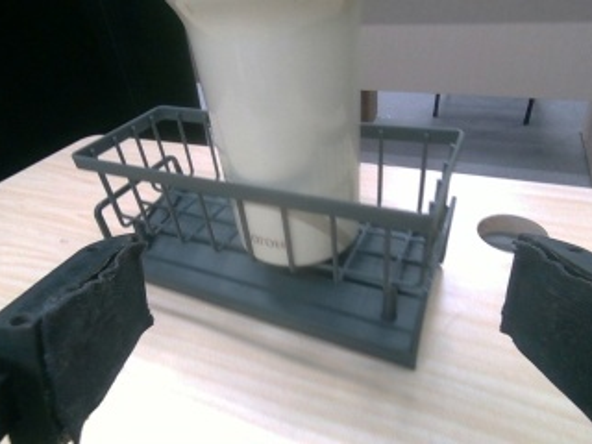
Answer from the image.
[request] does pixel column 528, row 47 exceed 200 centimeters in distance from the camera
Yes or no?
[reply] no
[request] From the camera's viewpoint, is pixel column 113, row 137 closer in than pixel column 330, row 328? Yes or no?
[reply] no
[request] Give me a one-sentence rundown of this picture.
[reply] A wrist-camera view shows a pale cup-like container standing in a dark wire rack on a light wood-grain table, with black gripper fingers at both sides.
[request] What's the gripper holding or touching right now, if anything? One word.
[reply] Nothing
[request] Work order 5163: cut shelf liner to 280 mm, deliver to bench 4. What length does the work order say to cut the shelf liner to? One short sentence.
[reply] The shelf liner should be cut to 280 mm.
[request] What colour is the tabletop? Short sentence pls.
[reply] The tabletop is a light wood colour.
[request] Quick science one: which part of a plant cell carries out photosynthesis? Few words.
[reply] The chloroplast
